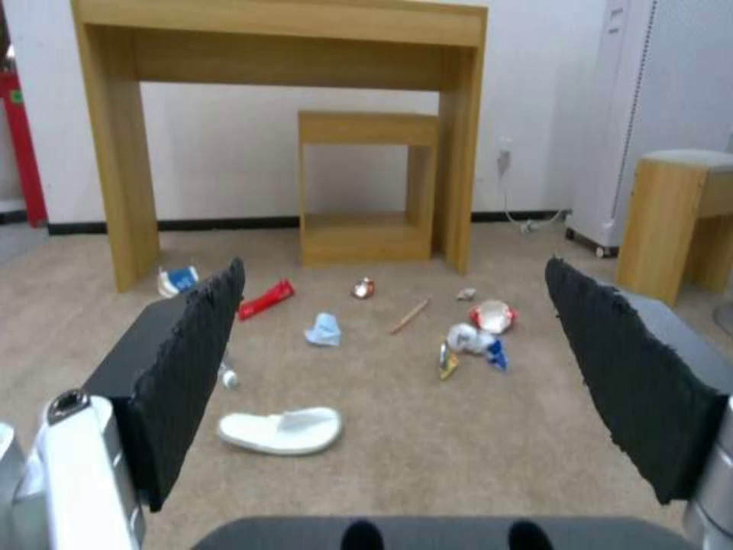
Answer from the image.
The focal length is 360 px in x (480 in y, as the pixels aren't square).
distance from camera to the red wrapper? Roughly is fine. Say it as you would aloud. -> One thousand two hundred fifty-six millimetres.
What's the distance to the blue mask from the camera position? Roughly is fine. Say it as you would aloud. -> One thousand eighty-five millimetres.
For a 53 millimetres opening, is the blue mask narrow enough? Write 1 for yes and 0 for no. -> 0
